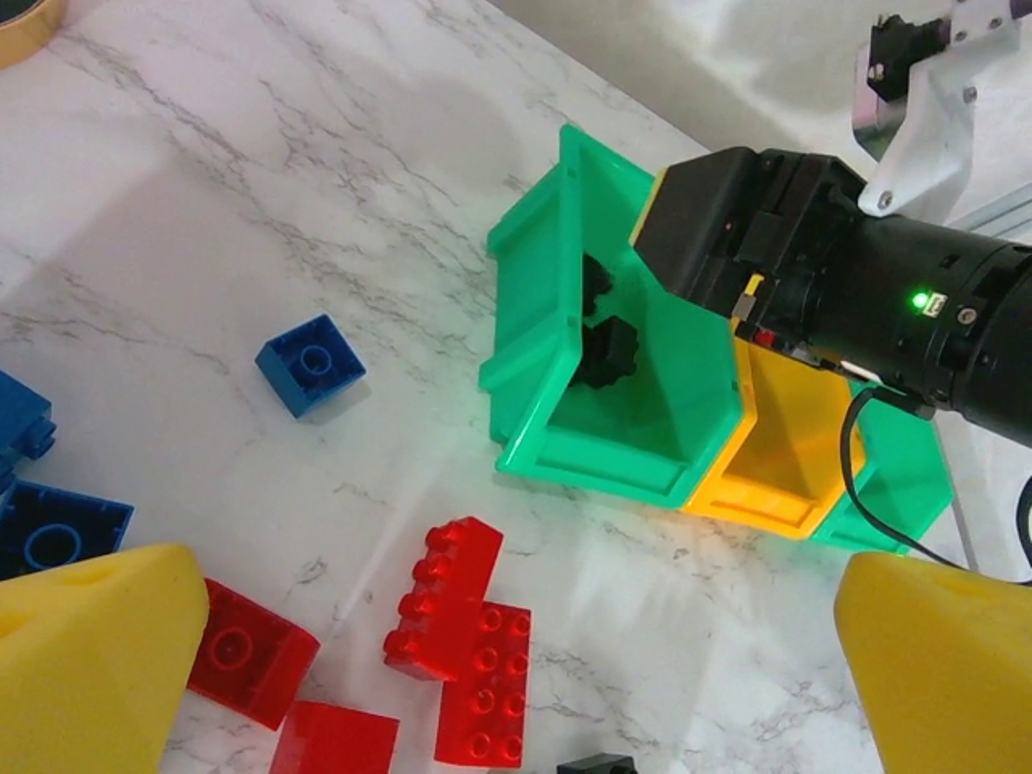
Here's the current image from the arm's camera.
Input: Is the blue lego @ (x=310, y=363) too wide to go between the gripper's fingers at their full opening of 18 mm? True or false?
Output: True.
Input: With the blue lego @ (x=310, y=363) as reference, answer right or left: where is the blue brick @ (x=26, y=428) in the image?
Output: left
